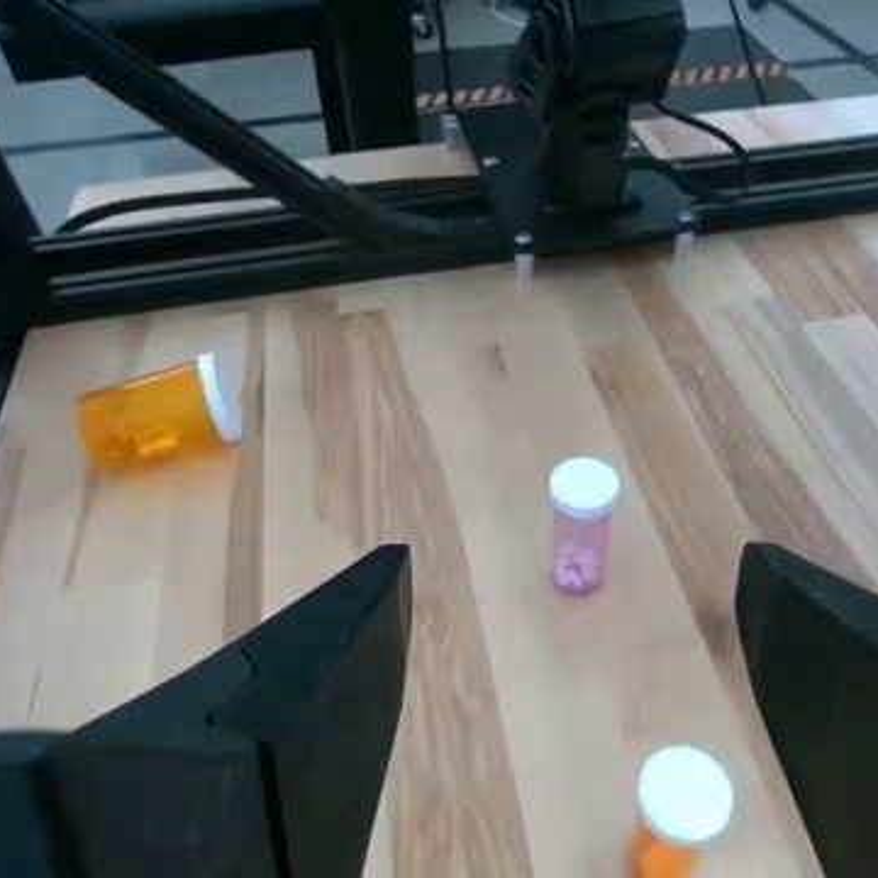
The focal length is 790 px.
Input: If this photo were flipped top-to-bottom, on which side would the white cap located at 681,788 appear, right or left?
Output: Right
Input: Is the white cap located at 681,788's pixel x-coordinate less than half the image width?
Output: No
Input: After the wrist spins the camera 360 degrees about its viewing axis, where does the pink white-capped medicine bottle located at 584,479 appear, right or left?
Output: Right
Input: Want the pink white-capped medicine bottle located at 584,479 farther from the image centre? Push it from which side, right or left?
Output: Left
